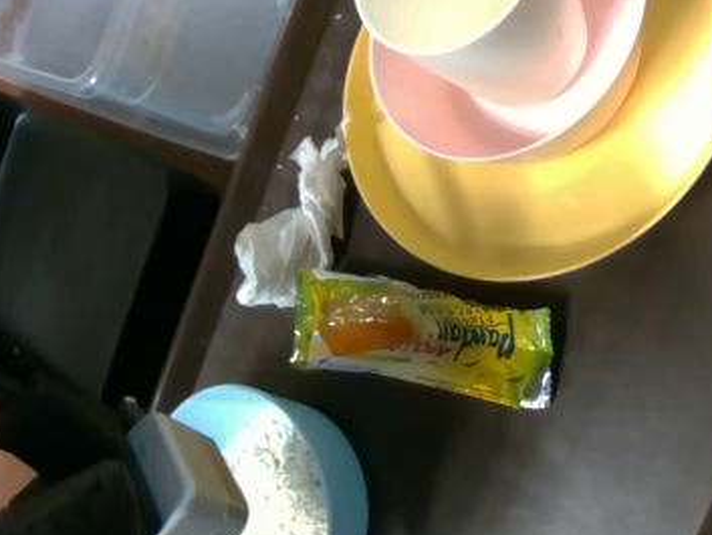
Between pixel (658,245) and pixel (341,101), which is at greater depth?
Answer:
Pixel (341,101)
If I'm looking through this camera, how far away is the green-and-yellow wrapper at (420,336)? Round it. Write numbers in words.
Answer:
Thirty centimetres
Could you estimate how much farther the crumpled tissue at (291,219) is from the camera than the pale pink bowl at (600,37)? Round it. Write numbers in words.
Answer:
Ten centimetres
